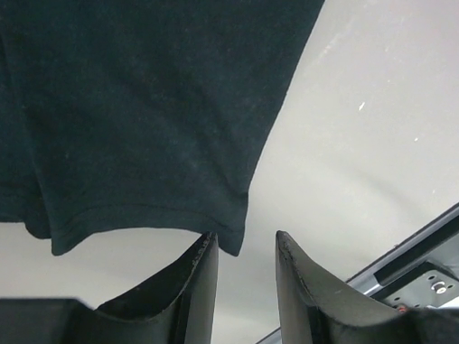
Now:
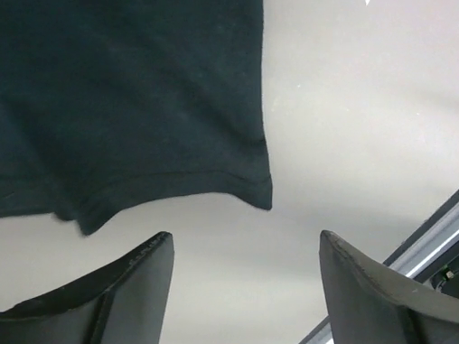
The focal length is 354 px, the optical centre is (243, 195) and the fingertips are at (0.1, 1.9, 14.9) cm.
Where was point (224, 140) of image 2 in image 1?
[219, 190]
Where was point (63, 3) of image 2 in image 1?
[124, 44]
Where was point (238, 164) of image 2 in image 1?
[223, 212]
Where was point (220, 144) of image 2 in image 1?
[214, 193]
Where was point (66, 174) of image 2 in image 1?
[59, 192]
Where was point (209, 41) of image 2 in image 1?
[233, 108]
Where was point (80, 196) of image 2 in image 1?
[67, 216]
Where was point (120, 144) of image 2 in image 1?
[120, 174]
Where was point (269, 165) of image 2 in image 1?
[246, 217]
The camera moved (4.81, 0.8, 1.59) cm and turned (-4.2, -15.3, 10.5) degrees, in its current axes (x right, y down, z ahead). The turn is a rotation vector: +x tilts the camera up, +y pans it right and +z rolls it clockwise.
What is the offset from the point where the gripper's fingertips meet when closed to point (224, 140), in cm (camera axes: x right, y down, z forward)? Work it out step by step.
Same point in image 1: (219, 190)
Lens distortion: small
Without the rotation = (219, 190) rotated by (4.2, 15.3, -10.5) degrees = (311, 159)
Parallax in x = 311 - 224 = 87 px
Pixels from centre = 311 - 243 = 68 px
Depth = (focal length * move right - pixels from centre * move ahead) / parallax = (354 * 4.81 - 68 * 1.59) / 87 = (1702.74 - 108.12) / 87 = 1594.62 / 87 = 18.3 cm
Right of the camera = (x - centre x) * depth / focal length = (224 - 243) * 18.3 / 354 = -1.0 cm
Down from the camera = (y - centre y) * depth / focal length = (140 - 195) * 18.3 / 354 = -2.8 cm
From the fingertips = (right, down, depth) - fingertips = (-1.0, -2.8, 18.3) - (0.1, 1.9, 14.9) = (-1.1, -4.7, 3.4) cm
Between the fingers? no
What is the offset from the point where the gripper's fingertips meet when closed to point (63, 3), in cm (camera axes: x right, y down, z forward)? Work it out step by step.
Same point in image 1: (124, 44)
Lens distortion: small
Without the rotation = (124, 44) rotated by (4.2, 15.3, -10.5) degrees = (194, 38)
Parallax in x = 194 - 63 = 131 px
Pixels from centre = 194 - 243 = -49 px
Depth = (focal length * move right - pixels from centre * move ahead) / parallax = (354 * 4.81 - (-49) * 1.59) / 131 = (1702.74 - (-77.91)) / 131 = 1780.65 / 131 = 13.6 cm
Right of the camera = (x - centre x) * depth / focal length = (63 - 243) * 13.6 / 354 = -6.9 cm
Down from the camera = (y - centre y) * depth / focal length = (3 - 195) * 13.6 / 354 = -7.4 cm
From the fingertips = (right, down, depth) - fingertips = (-6.9, -7.4, 13.6) - (0.1, 1.9, 14.9) = (-7.0, -9.3, -1.3) cm
Between the fingers? no
